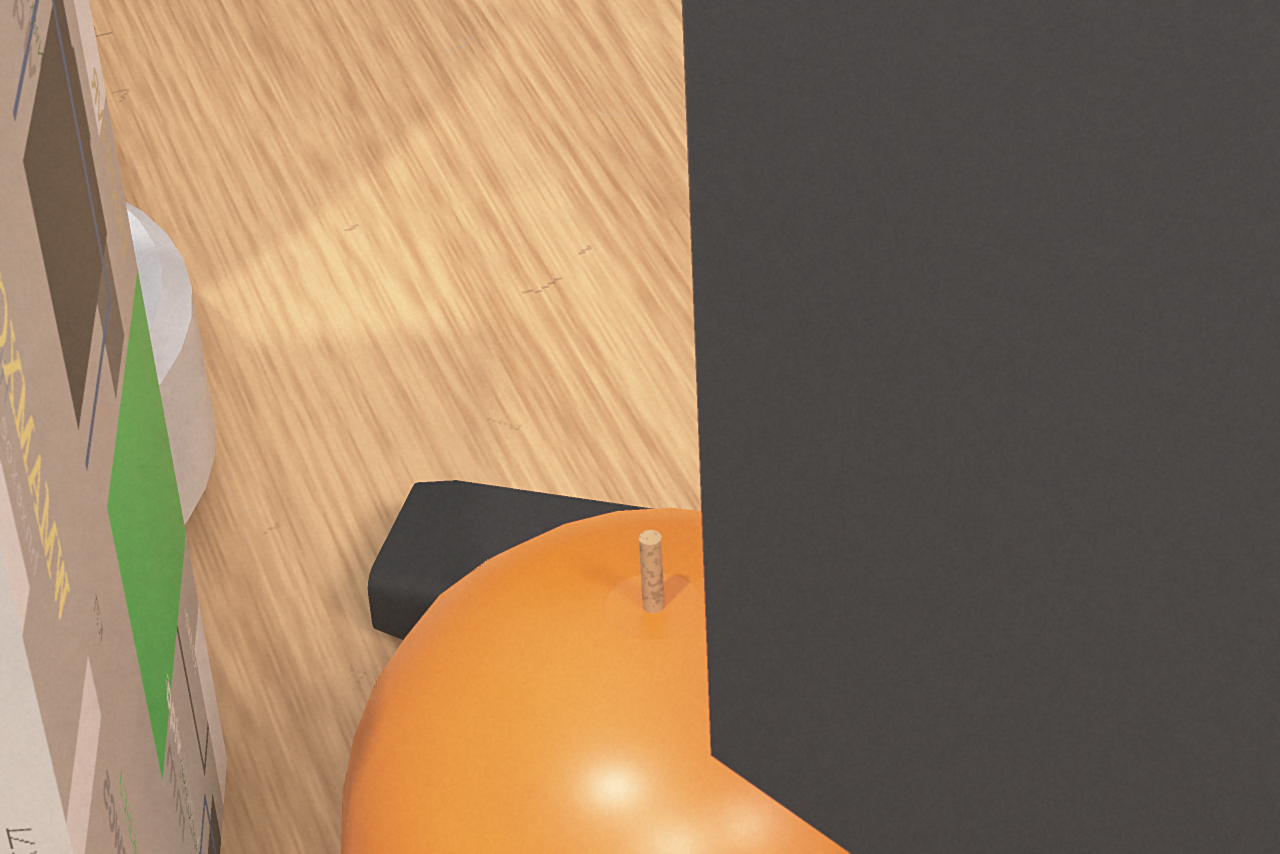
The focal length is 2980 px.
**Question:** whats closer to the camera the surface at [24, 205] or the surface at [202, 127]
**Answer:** the surface at [24, 205]

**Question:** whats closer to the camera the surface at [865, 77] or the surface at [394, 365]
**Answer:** the surface at [865, 77]

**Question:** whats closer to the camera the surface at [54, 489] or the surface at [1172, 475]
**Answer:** the surface at [1172, 475]

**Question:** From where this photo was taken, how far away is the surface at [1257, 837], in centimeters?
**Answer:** 22.1 cm

